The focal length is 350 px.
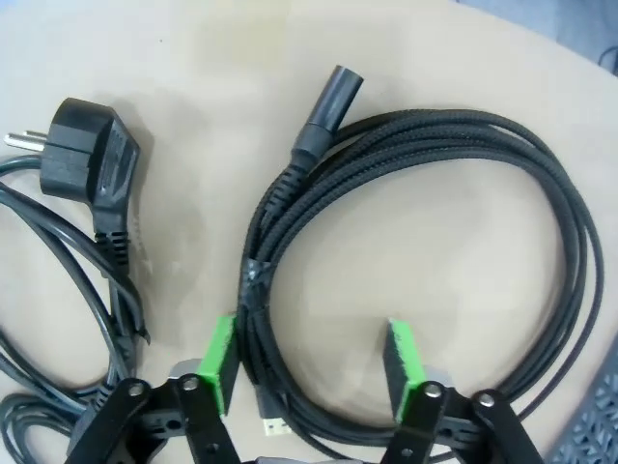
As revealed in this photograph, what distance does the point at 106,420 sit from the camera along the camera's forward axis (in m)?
0.07

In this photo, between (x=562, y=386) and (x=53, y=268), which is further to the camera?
(x=562, y=386)

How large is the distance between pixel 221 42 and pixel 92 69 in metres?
0.06

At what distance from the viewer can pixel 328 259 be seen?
13.4 centimetres

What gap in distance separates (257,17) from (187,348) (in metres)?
0.14

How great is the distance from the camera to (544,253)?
133mm

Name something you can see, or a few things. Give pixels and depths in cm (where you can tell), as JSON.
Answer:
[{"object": "black braided cable coil", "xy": [435, 127]}, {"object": "tan table", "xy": [192, 59], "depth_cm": 11.0}]

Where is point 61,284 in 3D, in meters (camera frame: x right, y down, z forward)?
(-0.119, 0.021, 0.139)

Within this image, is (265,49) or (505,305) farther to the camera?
(505,305)

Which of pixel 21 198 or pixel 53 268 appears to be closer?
pixel 21 198

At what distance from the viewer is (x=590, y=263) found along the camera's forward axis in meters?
0.14

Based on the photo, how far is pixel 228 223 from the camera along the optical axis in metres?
0.13

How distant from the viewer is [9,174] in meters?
0.12

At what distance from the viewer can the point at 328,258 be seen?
0.13 meters

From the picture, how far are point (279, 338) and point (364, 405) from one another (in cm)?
5.7

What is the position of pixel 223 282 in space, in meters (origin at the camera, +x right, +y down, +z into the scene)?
(-0.034, 0.017, 0.137)

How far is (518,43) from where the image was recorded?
0.347ft

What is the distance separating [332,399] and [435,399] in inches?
3.12
